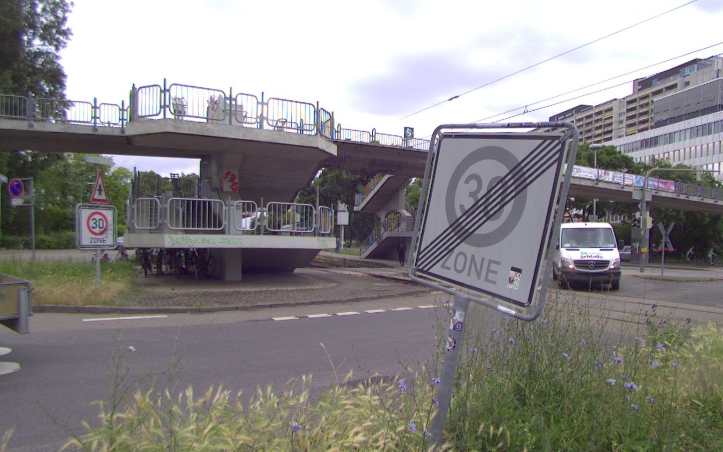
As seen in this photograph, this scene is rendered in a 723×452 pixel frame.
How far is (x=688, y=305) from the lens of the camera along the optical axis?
36.8 feet

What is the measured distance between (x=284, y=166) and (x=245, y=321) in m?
8.60

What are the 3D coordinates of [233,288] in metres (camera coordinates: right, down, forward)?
(-3.34, 1.56, 11.91)

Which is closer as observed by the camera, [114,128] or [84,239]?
[84,239]

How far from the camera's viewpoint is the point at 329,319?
8.31 m

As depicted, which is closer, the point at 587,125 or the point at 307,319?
the point at 587,125

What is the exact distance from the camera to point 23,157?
1661 inches

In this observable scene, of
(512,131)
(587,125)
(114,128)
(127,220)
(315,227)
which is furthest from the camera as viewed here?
(114,128)

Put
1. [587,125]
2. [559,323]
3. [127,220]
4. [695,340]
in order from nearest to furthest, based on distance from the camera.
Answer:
[587,125], [695,340], [559,323], [127,220]

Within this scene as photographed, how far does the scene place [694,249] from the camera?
5619 cm

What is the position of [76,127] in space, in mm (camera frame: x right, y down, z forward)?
(-11420, -3765, 18570)

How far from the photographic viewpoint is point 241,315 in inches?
344

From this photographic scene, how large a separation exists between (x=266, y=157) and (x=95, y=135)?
30.4 feet

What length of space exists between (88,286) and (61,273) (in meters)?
2.43

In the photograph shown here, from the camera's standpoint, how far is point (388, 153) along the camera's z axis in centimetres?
2481

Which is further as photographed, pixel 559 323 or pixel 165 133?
pixel 165 133

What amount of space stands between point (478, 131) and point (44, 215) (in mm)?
53028

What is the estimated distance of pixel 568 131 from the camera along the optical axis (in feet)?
7.41

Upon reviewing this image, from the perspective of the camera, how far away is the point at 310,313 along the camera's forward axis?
9091 millimetres

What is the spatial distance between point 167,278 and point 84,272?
218 centimetres

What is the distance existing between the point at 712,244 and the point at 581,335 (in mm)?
64541

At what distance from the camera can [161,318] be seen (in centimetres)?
824

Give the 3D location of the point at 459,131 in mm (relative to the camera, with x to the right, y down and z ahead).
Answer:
(549, -510, 2602)
